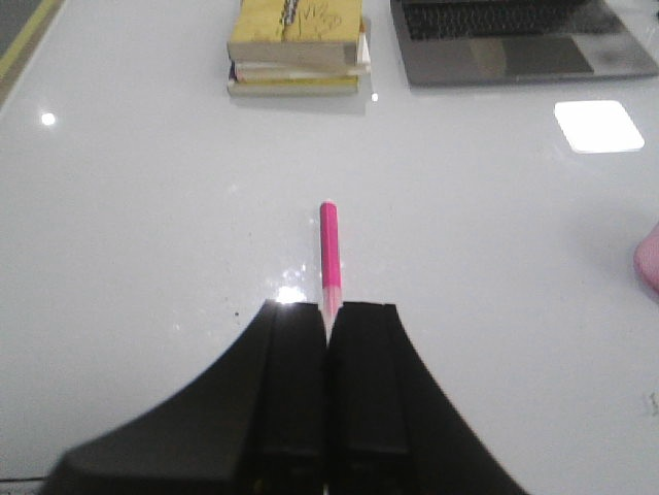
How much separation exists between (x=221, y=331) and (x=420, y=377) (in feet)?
1.092

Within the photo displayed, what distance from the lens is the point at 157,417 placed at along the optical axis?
7.4 centimetres

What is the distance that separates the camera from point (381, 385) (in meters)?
0.086

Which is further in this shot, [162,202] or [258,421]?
[162,202]

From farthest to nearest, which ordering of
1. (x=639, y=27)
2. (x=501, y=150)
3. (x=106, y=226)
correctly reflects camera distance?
1. (x=639, y=27)
2. (x=501, y=150)
3. (x=106, y=226)

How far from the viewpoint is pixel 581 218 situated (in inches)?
18.55

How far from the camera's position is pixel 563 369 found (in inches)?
14.92

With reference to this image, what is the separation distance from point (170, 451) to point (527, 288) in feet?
1.324

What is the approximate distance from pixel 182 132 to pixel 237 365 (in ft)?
1.656

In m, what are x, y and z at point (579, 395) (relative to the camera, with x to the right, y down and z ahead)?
(0.179, 0.123, 0.366)

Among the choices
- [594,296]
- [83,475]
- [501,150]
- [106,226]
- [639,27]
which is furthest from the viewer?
[639,27]

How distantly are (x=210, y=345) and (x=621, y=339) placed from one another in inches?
12.51

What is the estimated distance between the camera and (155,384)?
37.4 centimetres

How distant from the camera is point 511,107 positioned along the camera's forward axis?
1.884 feet

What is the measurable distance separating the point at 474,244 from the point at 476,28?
354 millimetres

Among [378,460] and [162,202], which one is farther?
[162,202]

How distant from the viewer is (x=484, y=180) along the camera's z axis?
1.650 ft

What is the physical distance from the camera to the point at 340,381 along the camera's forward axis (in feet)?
0.285

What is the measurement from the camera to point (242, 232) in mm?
464

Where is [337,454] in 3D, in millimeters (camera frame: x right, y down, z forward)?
(1, 33, 73)

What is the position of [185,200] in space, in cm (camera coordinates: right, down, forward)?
(-14.0, -2.3, 49.1)

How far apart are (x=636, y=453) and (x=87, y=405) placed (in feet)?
1.252

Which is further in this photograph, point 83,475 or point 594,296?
point 594,296
